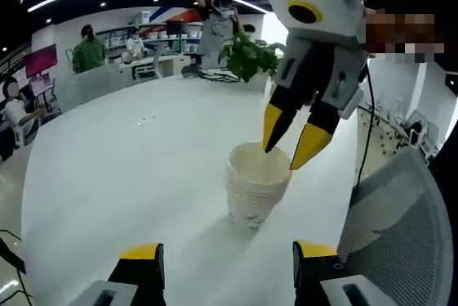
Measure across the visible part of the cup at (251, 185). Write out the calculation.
Actual size ≈ 7.1 cm
Endpoints: (225, 182), (285, 190)
Size in the image = √((285 - 225)² + (190 - 182)²) = 61 px
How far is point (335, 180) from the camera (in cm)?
34.5
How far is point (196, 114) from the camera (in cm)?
55.3
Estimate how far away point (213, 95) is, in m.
0.724
